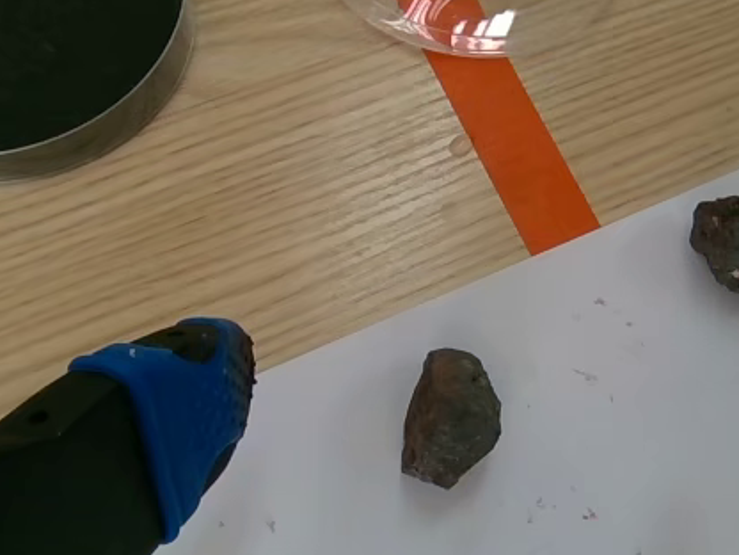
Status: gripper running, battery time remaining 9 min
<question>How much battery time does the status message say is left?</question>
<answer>The status message says 9 min of battery time is left.</answer>
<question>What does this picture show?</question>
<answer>Two dark, rough stones lie on a white sheet on a wooden surface, with a blue and black gripper finger at the left, an orange strip, a clear dish-like object and a round container with a dark inside.</answer>
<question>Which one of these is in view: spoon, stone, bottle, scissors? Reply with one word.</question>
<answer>Stone</answer>
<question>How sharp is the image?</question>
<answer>It is a little soft, but the main things are clear enough to make out.</answer>
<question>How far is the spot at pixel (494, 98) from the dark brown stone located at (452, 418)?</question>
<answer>About 87 millimetres apart.</answer>
